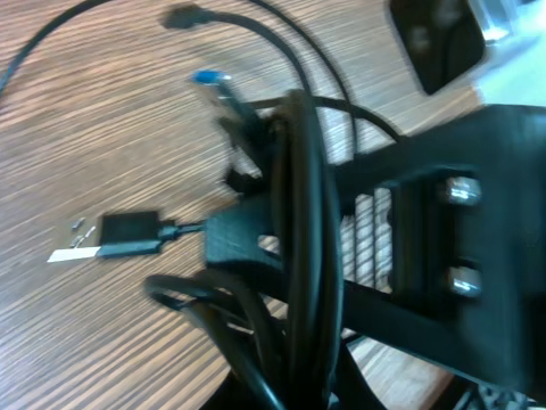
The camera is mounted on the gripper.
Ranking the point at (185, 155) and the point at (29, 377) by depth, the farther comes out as the point at (185, 155).
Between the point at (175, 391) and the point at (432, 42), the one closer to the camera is the point at (432, 42).
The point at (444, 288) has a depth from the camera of 9 cm.
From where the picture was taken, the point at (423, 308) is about 9 cm away.
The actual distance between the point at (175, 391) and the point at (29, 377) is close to 8 cm.
